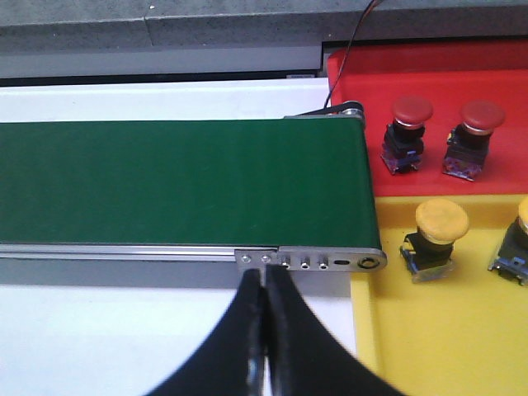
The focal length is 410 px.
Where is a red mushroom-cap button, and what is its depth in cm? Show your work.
Pixel: (411, 110)
Endpoints: (393, 110), (432, 110)
Span in the image = 432 - 393 = 39 px
Real span ≈ 3.5 cm
Depth = focal length · real span / span in the image = 410 · 3.5 / 39 = 36.8 cm
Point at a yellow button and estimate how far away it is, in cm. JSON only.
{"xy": [442, 220], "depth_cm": 30.2}
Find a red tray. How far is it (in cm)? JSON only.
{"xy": [455, 73], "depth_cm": 53.7}
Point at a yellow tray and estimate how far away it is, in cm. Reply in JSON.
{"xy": [450, 336], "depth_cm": 32.0}
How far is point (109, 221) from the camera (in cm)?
33.7
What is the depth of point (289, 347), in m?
0.074
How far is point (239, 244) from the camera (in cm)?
31.3
